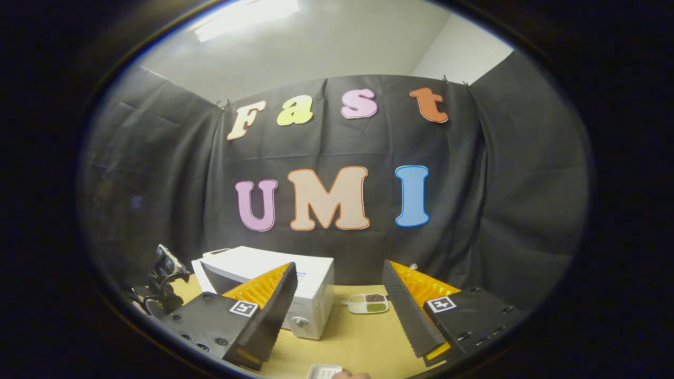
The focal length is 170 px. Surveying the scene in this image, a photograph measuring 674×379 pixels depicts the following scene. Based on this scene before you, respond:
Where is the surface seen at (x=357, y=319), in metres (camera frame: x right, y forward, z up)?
(0.070, 0.433, -0.514)

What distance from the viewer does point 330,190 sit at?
73.5 centimetres

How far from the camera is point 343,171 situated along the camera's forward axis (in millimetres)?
735

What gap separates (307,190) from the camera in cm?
74.9

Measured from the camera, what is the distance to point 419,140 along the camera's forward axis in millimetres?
695

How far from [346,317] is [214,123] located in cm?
150.7

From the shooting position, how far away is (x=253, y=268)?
408mm

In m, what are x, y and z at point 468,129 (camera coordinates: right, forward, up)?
(0.698, 0.625, 0.380)

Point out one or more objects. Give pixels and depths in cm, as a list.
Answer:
- small divided food tray [367,302]: 52.8 cm

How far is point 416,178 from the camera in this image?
691 mm

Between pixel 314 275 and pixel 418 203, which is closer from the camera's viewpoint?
pixel 314 275

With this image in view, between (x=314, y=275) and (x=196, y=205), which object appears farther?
(x=196, y=205)

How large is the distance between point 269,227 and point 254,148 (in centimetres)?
49.1

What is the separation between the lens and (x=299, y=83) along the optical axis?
83.2 cm

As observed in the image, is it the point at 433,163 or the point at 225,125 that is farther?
the point at 225,125

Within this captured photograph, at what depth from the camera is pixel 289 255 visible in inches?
21.95

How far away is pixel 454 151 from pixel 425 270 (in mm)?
680

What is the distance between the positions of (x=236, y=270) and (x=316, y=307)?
0.840 ft
